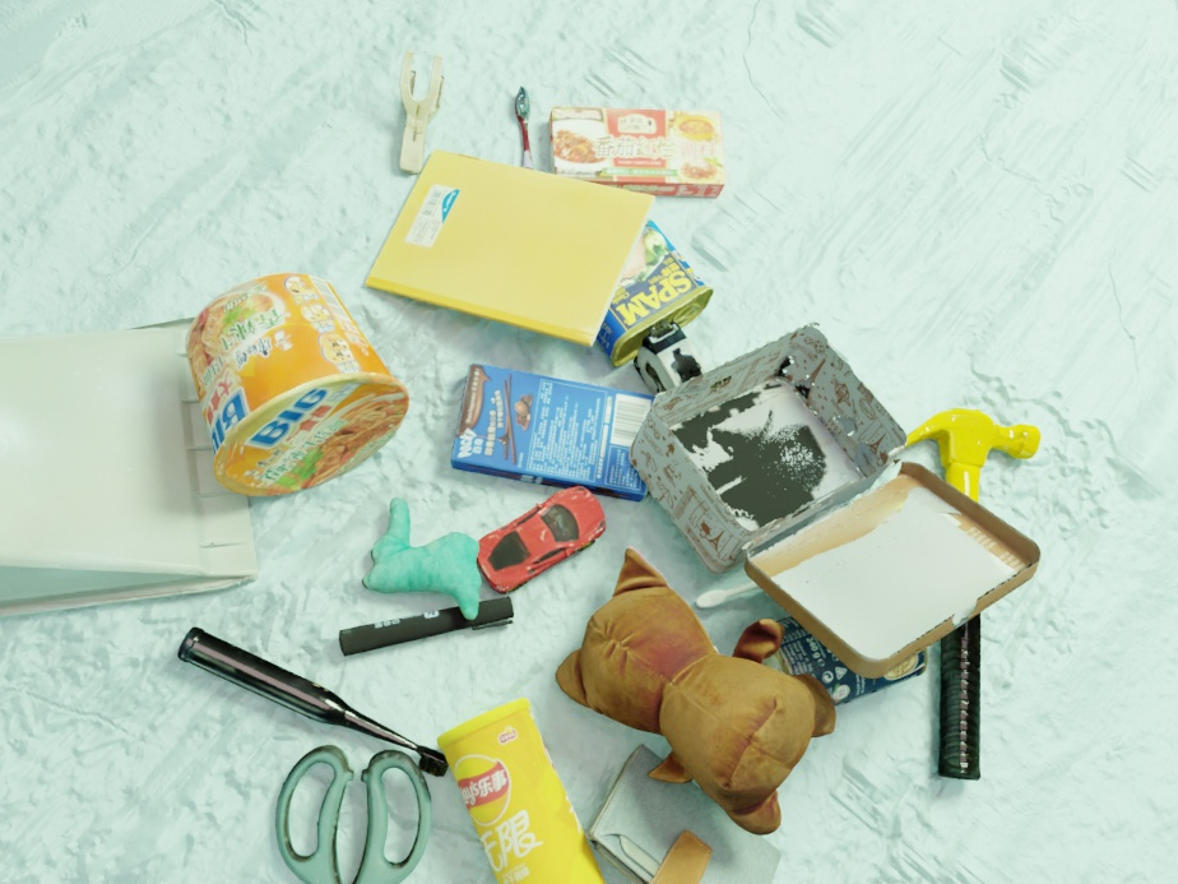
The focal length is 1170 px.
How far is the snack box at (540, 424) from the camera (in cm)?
93.7
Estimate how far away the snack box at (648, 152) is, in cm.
103.2
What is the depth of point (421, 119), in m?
0.983
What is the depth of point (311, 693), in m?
0.836
